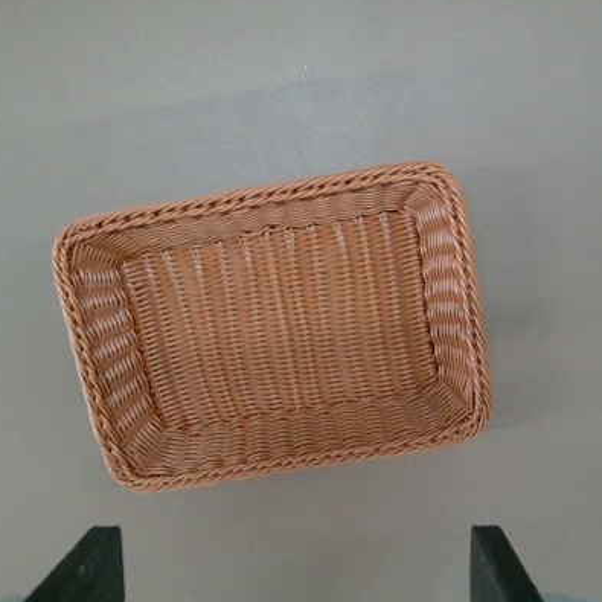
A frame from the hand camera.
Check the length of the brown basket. 13.4 inches
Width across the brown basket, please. 9.5 inches
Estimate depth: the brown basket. 21.8 inches
